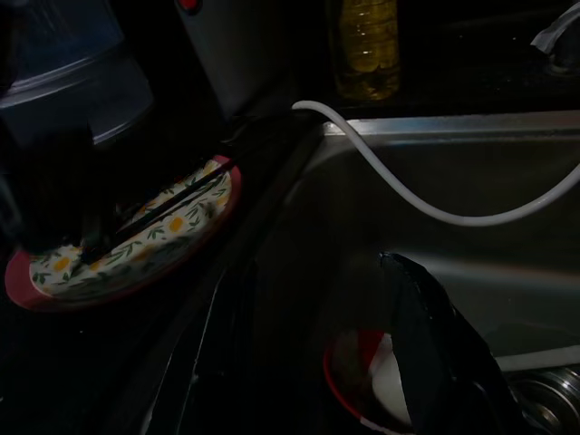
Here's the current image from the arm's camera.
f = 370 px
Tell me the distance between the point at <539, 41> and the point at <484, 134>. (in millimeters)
90 mm

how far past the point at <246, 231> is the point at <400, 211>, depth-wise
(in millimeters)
114 mm

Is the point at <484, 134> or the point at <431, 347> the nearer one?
the point at <431, 347>

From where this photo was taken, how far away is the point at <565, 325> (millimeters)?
389 mm

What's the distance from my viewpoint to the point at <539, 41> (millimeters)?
319 mm

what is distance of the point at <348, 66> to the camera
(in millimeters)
434 mm

